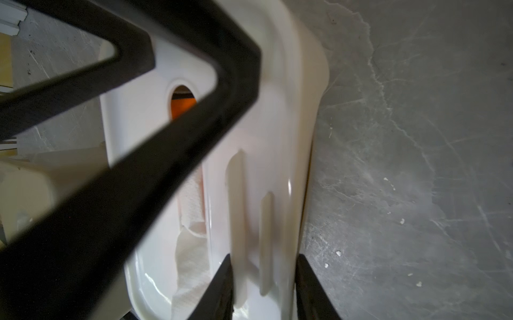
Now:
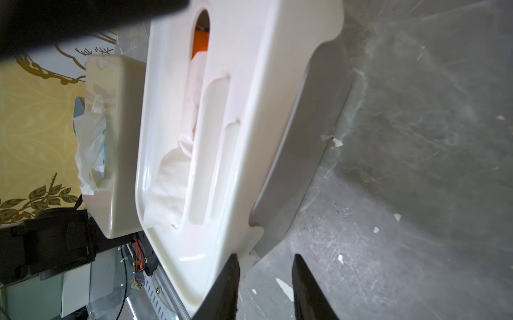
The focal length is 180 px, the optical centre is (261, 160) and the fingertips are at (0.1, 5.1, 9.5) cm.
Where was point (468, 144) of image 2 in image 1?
[371, 198]
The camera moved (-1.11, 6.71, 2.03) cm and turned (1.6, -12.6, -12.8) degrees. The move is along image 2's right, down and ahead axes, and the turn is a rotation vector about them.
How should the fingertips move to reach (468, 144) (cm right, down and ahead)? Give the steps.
Same point in image 1: (371, 198)
Lens distortion: small
Without the rotation = (371, 198) rotated by (-1.6, 12.6, 12.8) degrees = (421, 243)
Disparity in y = 243 − 144 = 99 px
Pixels from centre = 243 − 160 = 83 px
Depth = (focal length × move down − pixels from centre × move ahead) ÷ disparity = (180 × 6.71 − 83 × 2.03) ÷ 99 = (1207.8 − 168.49) ÷ 99 = 1039.31 ÷ 99 = 10.5 cm
Right of the camera = (x − centre x) × depth ÷ focal length = (468 − 261) × 10.5 ÷ 180 = 12.1 cm
Down from the camera = (y − centre y) × depth ÷ focal length = (144 − 160) × 10.5 ÷ 180 = -0.9 cm
Offset = (right, down, depth) − fingertips = (12.1, -0.9, 10.5) − (0.1, 5.1, 9.5) = (12.0, -6.0, 1.0) cm
Would closing now pinch that exact spot? no
